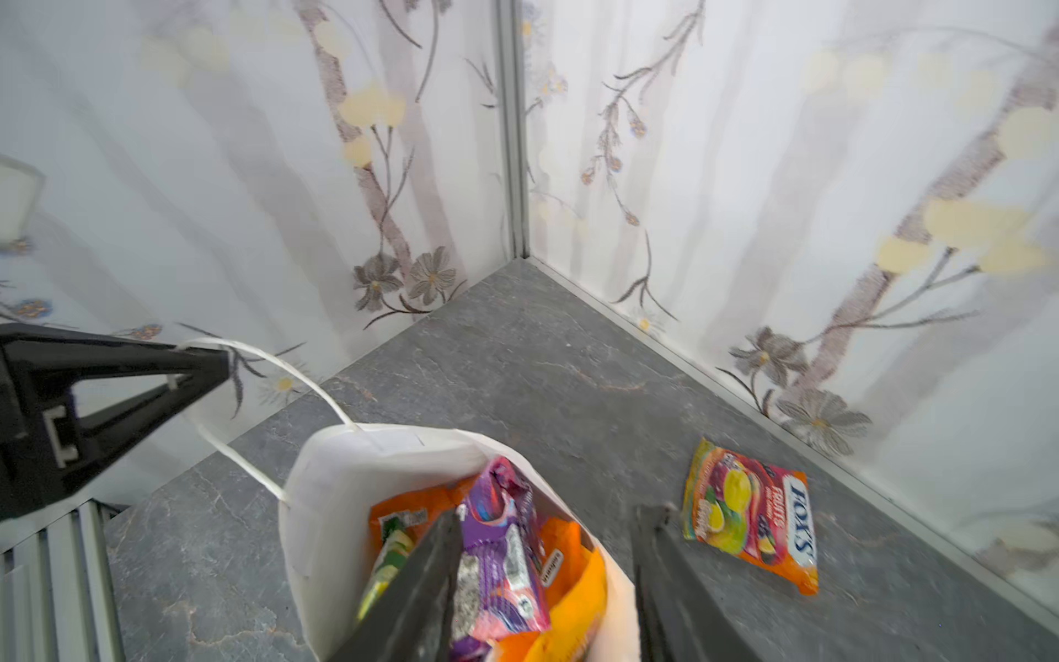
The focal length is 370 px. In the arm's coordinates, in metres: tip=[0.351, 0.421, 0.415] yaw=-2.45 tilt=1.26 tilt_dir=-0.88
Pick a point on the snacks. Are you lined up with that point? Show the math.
Snacks: pixel (503, 549)
Spot straight below the gripper: (544, 648)
Error right in the image ≈ -0.027 m
Error up in the image ≈ 0.046 m
Image right, in the arm's axes = (cos(yaw), sin(yaw)) = (cos(-2.45), sin(-2.45)) = (-0.770, -0.638)
Image up, in the arm's axes = (-sin(yaw), cos(yaw)) = (0.638, -0.770)
Move = error right × image right + error up × image up = -0.027 × (-0.770, -0.638) + 0.046 × (0.638, -0.770) = (0.050, -0.018) m
New position = tip + move = (0.351, 0.421) + (0.050, -0.018) = (0.401, 0.403) m
Length of the move = √(0.050² + (-0.018)²) = 0.053 m
Lined up (within 0.02 m)? 0.053 ≥ 0.02, so no
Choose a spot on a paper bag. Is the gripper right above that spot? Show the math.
Paper bag: pixel (320, 488)
Spot straight below the gripper: (544, 648)
Error right in the image ≈ -0.156 m
Error up in the image ≈ 0.077 m
Image right, in the arm's axes = (cos(yaw), sin(yaw)) = (cos(-2.45), sin(-2.45)) = (-0.770, -0.638)
Image up, in the arm's axes = (-sin(yaw), cos(yaw)) = (0.638, -0.770)
Move = error right × image right + error up × image up = -0.156 × (-0.770, -0.638) + 0.077 × (0.638, -0.770) = (0.169, 0.040) m
New position = tip + move = (0.351, 0.421) + (0.169, 0.040) = (0.520, 0.461) m
Length of the move = √(0.169² + 0.040²) = 0.174 m
Lined up (within 0.02 m)? 0.174 ≥ 0.02, so no
